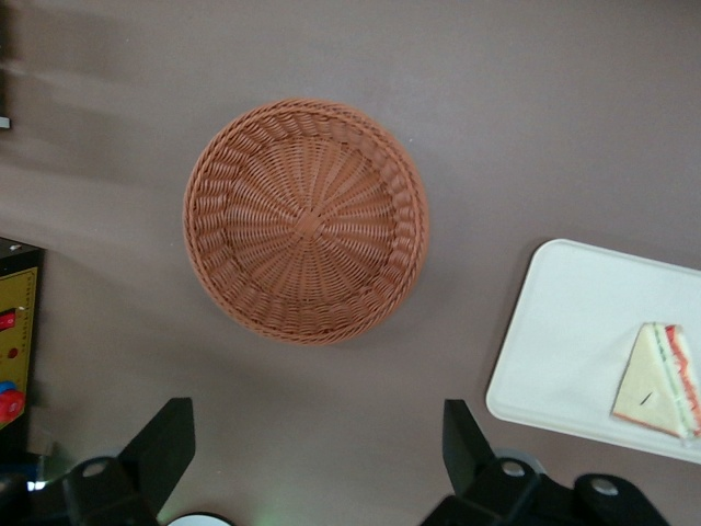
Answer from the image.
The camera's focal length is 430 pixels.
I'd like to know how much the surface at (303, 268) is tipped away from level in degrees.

1 deg.

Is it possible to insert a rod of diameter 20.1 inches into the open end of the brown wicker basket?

Nope.

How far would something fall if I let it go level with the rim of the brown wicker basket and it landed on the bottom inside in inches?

1.8 inches.

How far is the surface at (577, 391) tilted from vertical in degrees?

90 deg.

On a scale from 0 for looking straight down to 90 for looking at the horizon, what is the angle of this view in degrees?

12 deg.

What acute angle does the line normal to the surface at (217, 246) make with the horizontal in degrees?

37 deg.

